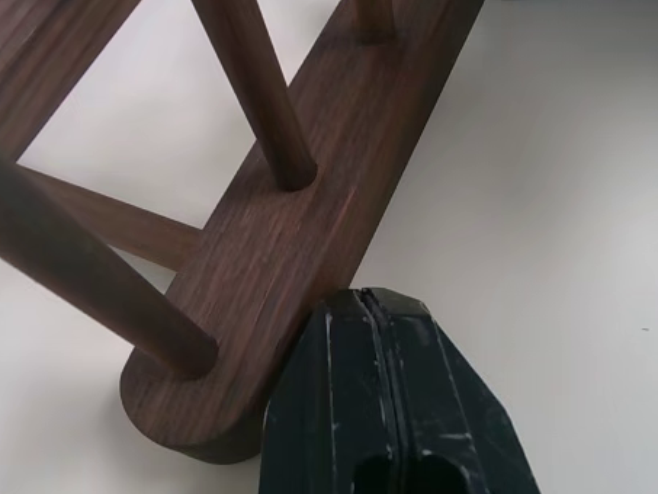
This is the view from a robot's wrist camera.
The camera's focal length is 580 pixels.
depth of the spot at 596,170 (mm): 115
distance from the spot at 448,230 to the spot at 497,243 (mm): 10
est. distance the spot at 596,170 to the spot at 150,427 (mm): 96
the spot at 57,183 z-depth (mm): 149
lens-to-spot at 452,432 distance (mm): 63
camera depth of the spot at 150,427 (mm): 88
